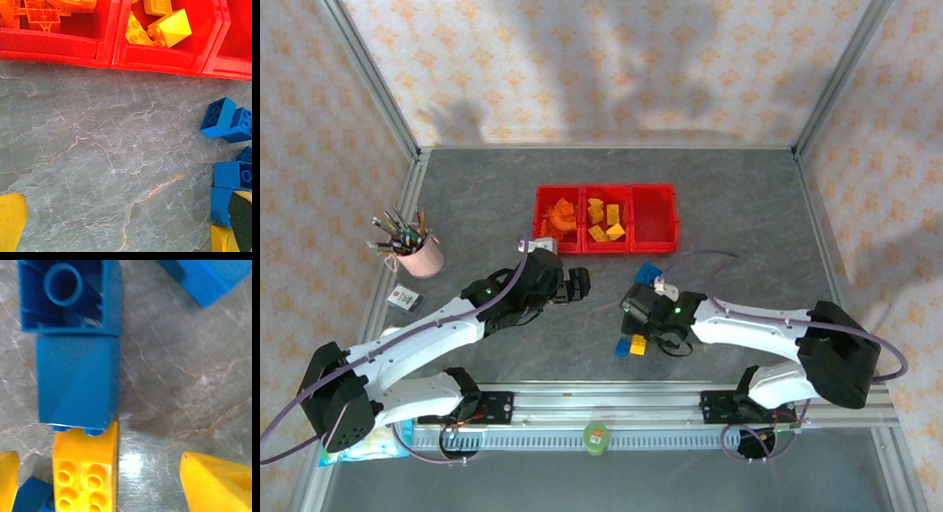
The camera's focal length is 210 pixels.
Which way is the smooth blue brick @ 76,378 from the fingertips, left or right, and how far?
10 millimetres to the left
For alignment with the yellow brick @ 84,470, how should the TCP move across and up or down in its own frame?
8 millimetres to the left and 11 millimetres down
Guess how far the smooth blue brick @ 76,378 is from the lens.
84 millimetres
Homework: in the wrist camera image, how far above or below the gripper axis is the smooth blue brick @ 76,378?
38 millimetres up
